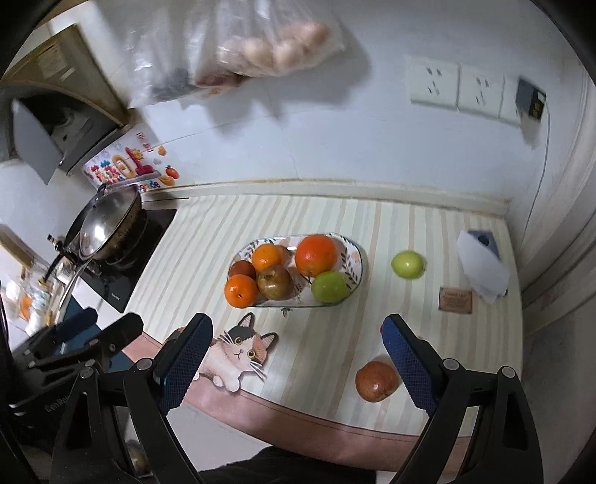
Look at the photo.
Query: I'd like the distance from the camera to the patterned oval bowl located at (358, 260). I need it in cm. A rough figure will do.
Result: 42 cm
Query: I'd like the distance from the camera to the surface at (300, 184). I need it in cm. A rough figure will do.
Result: 55 cm
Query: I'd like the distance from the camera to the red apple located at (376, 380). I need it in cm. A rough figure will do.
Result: 27 cm
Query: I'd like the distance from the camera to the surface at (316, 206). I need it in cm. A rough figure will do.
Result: 55 cm
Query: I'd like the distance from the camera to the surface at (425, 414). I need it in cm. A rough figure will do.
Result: 26 cm
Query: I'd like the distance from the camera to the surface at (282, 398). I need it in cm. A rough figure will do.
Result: 34 cm
